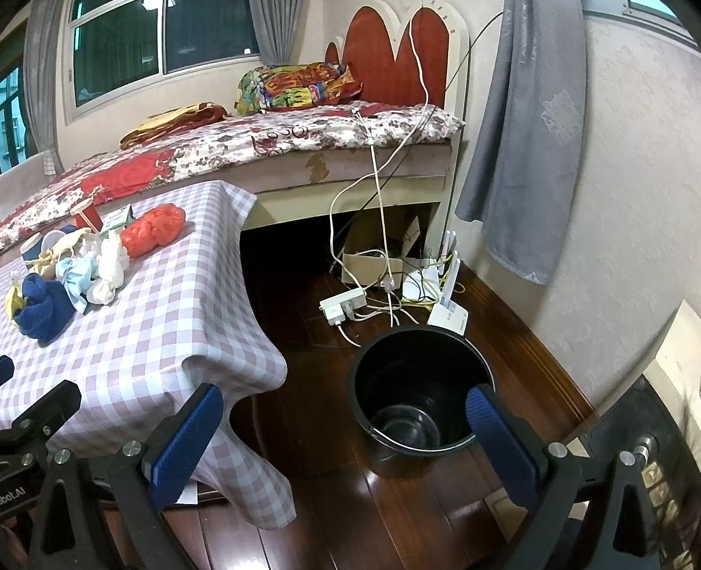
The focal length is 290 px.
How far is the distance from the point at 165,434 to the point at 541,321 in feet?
2.772

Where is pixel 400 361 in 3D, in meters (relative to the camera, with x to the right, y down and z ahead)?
(0.096, 0.145, 0.534)

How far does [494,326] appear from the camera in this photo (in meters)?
0.812

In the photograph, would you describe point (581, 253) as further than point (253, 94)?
No

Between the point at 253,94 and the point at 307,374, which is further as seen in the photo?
the point at 253,94

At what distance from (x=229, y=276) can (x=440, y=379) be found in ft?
1.419

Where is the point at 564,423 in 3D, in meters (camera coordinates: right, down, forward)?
(0.559, 0.346, 0.537)

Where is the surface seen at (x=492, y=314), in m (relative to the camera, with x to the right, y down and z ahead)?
(0.444, 0.087, 0.834)

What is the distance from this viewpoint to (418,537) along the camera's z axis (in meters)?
0.388

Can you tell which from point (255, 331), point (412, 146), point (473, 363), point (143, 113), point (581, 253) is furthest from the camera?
point (143, 113)

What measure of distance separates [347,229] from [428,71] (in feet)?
2.142

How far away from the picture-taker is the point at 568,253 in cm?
55.4

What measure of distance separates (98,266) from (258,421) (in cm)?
47.8

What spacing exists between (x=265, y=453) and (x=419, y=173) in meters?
0.843

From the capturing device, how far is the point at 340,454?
0.534m

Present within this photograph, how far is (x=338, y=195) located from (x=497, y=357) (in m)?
0.631

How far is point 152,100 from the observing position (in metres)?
1.441

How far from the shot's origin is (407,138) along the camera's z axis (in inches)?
27.79

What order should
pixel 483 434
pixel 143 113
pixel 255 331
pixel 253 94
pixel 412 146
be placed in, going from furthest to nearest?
pixel 143 113 → pixel 253 94 → pixel 412 146 → pixel 255 331 → pixel 483 434

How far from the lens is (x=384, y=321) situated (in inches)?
33.14

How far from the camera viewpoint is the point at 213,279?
1.018 feet

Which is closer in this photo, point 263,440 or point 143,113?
point 263,440

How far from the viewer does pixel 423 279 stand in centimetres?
94.3
